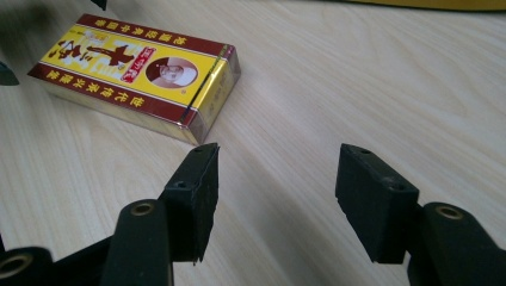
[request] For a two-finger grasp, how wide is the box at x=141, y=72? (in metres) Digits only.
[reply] 0.062
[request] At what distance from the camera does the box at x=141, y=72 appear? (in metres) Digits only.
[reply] 0.152
